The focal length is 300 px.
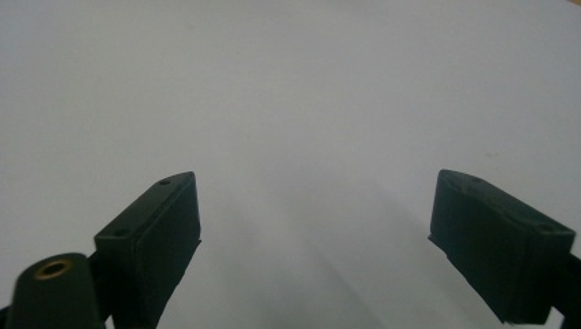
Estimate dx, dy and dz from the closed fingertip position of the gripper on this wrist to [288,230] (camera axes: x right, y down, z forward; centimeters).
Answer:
(-1.0, 2.6, 3.5)

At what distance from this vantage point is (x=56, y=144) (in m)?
0.17

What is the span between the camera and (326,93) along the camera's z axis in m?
0.21

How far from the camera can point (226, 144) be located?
0.18 meters

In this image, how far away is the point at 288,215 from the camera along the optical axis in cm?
15.2

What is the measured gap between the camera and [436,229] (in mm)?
91

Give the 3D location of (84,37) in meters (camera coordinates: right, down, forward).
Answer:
(-0.163, -0.100, 0.234)

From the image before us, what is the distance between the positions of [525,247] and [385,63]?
19.5cm

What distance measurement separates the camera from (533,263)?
0.06 metres

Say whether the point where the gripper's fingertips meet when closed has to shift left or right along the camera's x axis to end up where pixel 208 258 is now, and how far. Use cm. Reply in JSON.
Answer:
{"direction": "left", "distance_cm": 4.6}

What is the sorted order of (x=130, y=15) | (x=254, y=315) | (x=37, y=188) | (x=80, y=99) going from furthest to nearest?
(x=130, y=15), (x=80, y=99), (x=37, y=188), (x=254, y=315)

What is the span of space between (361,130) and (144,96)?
0.475 feet

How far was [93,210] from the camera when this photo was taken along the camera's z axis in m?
0.15

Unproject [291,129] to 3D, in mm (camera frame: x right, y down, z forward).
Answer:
(1, -22, 187)

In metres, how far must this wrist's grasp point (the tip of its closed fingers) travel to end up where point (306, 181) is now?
0.05

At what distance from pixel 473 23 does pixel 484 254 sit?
27.7 centimetres

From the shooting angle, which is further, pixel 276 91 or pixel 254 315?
pixel 276 91

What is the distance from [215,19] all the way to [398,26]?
0.527 feet

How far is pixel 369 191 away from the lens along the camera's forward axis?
16.3cm

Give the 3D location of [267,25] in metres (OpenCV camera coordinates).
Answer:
(-0.019, -0.119, 0.255)

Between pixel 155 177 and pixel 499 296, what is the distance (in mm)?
156

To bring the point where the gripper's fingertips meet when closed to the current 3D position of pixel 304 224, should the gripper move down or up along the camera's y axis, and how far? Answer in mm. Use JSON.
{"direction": "down", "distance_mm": 24}

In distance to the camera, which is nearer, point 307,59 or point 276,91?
point 276,91

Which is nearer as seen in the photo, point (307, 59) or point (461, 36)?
point (307, 59)

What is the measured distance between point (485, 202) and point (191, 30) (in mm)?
247

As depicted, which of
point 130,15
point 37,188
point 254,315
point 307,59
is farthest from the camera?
point 130,15

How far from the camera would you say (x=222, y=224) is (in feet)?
0.48
